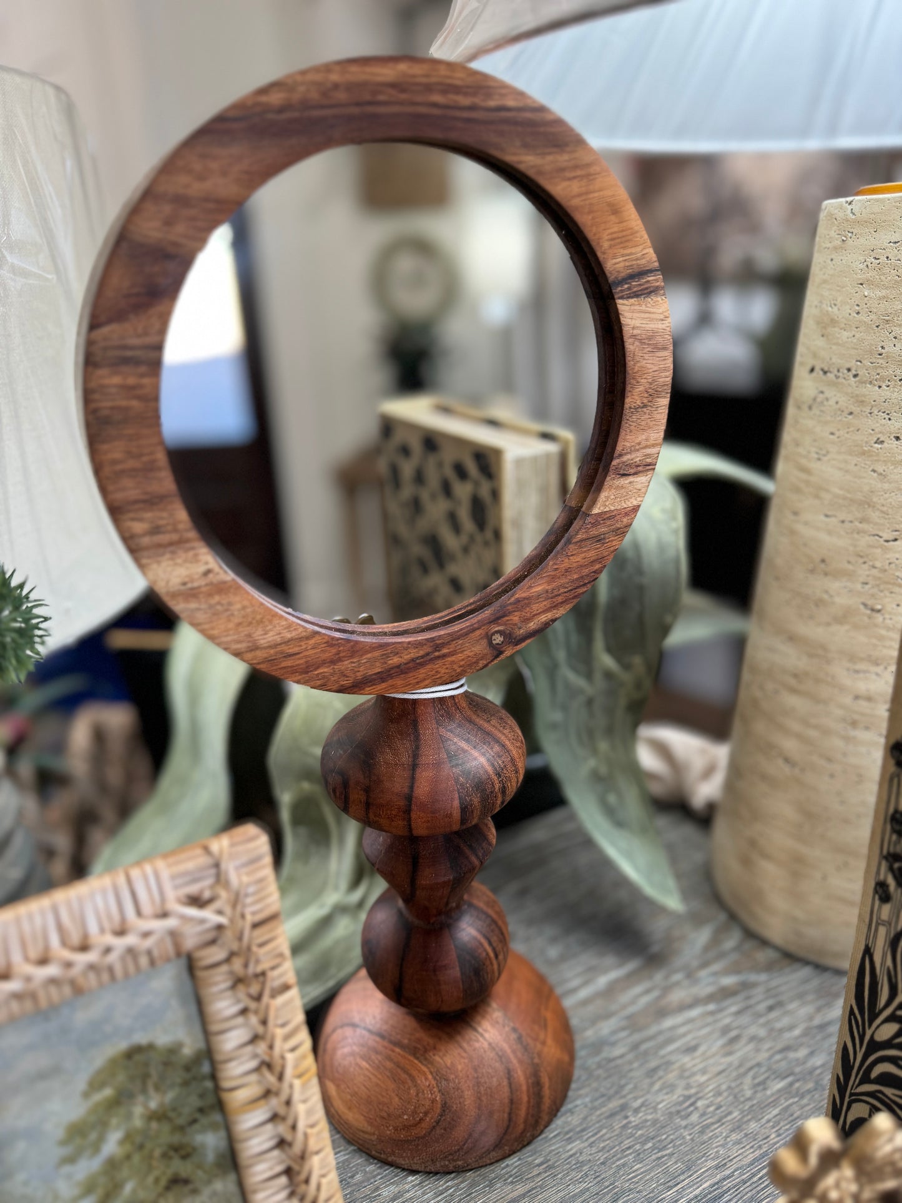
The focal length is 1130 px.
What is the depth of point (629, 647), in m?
0.55
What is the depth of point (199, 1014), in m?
0.37
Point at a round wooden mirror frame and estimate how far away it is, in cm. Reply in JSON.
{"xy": [212, 202], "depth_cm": 33.4}
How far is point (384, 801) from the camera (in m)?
0.41
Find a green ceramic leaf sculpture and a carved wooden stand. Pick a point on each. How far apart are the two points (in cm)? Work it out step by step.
Green ceramic leaf sculpture: pixel (615, 690), depth ≈ 55.1 cm
Carved wooden stand: pixel (438, 946), depth ≈ 44.2 cm
Offset across the image ≈ 12.5 cm
Depth offset = 55.1 − 44.2 = 10.9 cm
Total distance = √(offset across the image² + depth offset²) = √(12.5² + 10.9²) = 16.6 cm
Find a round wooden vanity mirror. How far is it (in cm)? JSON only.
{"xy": [421, 733], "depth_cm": 41.0}
